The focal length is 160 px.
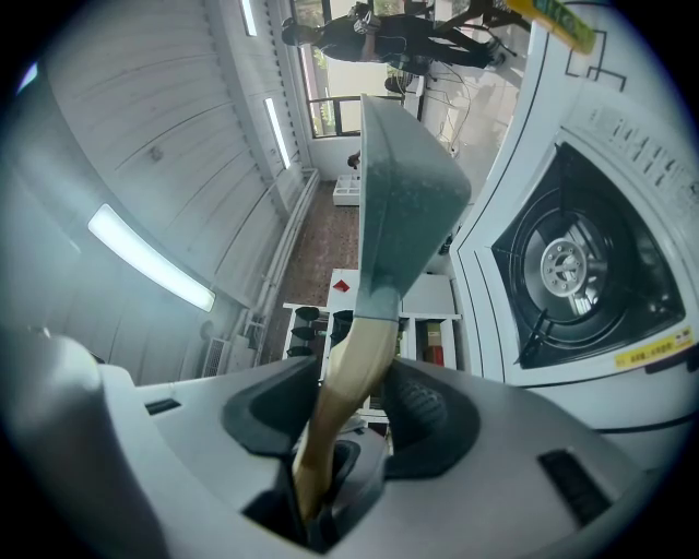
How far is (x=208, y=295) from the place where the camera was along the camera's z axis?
1235 mm

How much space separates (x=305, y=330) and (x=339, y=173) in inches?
158.05

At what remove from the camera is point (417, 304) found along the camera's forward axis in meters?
1.773

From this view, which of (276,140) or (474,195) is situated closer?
(474,195)

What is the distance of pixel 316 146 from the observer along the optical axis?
3.392m

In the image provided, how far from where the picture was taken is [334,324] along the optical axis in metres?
1.733

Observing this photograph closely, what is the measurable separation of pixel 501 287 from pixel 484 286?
6.4 cm

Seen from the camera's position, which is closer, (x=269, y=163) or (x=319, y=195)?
(x=269, y=163)

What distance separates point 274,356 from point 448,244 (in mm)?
2820

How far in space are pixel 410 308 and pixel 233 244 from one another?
2.363m

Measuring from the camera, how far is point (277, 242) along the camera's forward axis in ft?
10.281

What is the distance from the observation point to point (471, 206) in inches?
55.54

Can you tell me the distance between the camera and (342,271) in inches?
79.15

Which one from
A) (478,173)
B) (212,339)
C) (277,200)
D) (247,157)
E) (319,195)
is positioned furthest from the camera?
(319,195)

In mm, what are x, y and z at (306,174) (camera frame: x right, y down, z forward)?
(-1128, -2703, 3832)

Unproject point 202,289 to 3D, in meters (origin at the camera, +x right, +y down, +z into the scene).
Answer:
(-1.302, 0.111, 1.176)

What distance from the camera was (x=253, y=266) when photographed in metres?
2.461
